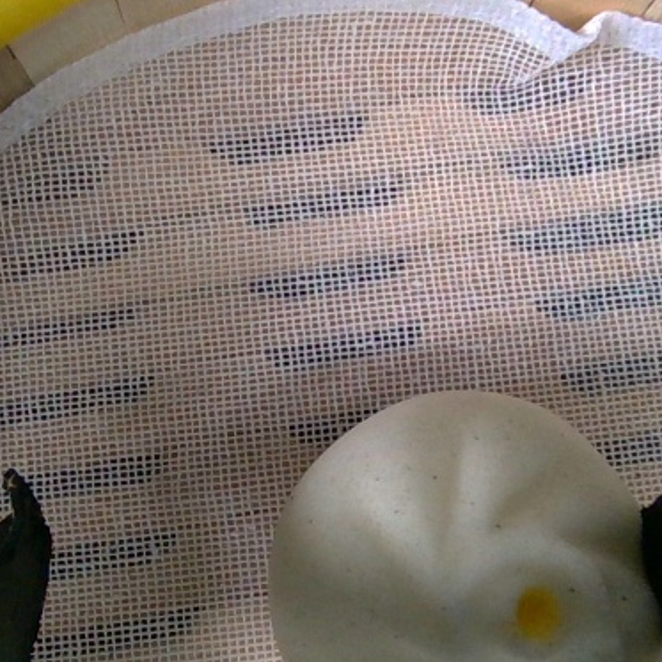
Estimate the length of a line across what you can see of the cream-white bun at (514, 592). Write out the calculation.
Actual span ≈ 5.0 cm
Opposite edges: (268, 592), (652, 592)
Apparent span = 652 − 268 = 384 px
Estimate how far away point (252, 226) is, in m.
0.127
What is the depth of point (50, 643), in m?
0.117
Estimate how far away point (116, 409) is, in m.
0.123
